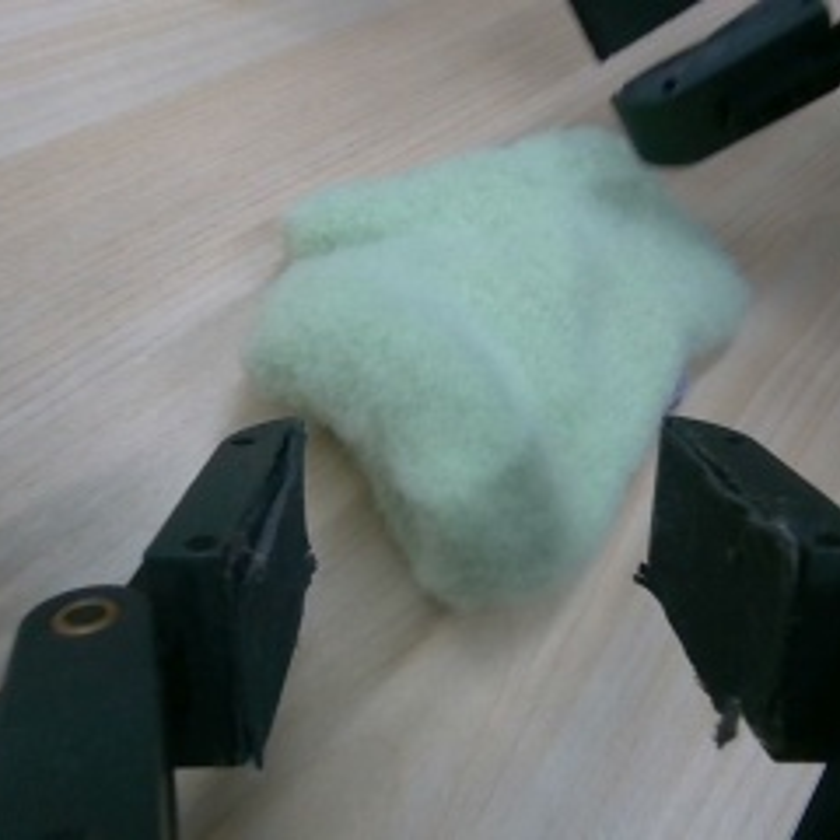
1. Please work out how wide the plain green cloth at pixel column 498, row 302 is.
About 7.3 centimeters
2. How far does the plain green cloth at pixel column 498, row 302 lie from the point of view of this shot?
About 13.4 centimeters
